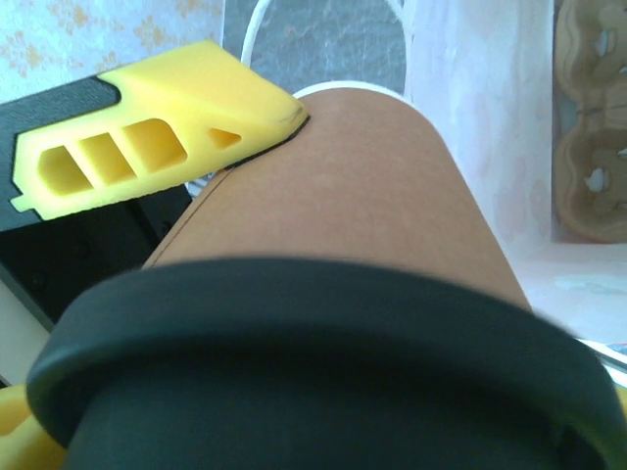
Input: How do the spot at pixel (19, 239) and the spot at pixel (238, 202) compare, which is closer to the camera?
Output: the spot at pixel (238, 202)
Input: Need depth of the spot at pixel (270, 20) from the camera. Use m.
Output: 0.60 m
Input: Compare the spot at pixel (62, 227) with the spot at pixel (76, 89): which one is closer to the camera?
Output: the spot at pixel (76, 89)
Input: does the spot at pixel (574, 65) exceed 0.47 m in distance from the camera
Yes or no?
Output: no
